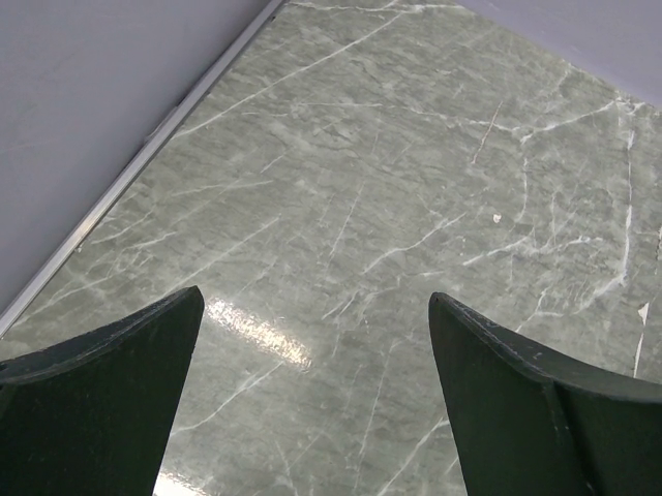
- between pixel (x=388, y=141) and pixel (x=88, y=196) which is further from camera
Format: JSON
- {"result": "pixel (x=388, y=141)"}
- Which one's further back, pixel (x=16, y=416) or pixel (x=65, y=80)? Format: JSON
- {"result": "pixel (x=65, y=80)"}
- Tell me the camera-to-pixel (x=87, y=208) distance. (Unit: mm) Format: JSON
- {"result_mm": 375}
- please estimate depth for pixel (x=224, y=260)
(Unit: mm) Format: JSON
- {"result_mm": 360}
